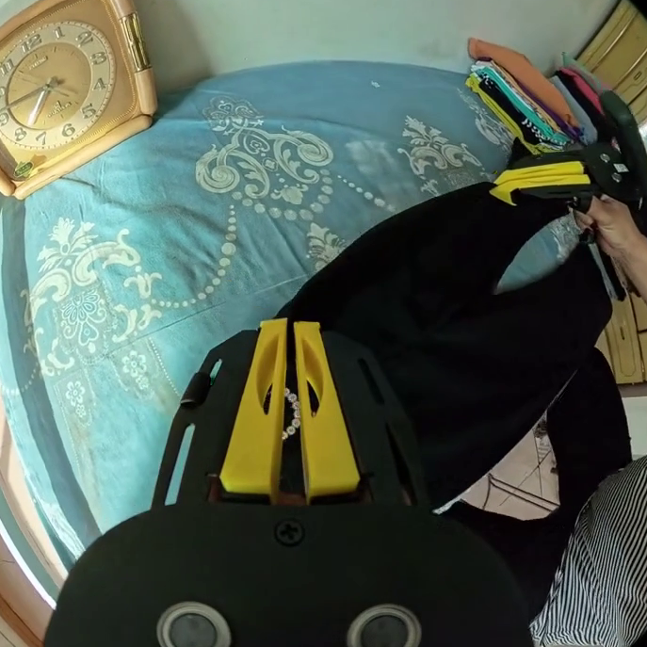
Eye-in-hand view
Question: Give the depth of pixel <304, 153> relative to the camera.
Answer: ~0.516 metres.

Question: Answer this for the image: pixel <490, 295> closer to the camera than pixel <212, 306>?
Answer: No.

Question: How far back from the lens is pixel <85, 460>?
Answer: ~0.305 metres.

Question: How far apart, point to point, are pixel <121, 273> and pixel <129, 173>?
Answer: ~0.245 metres.

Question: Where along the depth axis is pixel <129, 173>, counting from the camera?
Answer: ~0.423 metres.

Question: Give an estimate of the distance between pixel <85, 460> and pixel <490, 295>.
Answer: ~0.877 metres.

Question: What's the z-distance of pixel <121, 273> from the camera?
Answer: ~0.387 metres.

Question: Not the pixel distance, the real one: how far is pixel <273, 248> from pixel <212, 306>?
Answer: ~0.149 metres.

